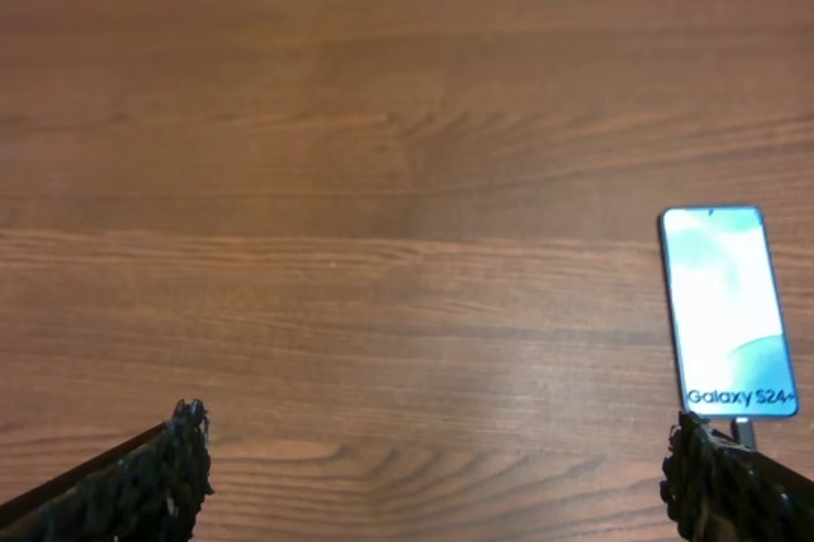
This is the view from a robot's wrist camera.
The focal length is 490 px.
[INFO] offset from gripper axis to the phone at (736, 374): right: 20.5 cm / down: 14.3 cm
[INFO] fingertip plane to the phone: 20.5 cm
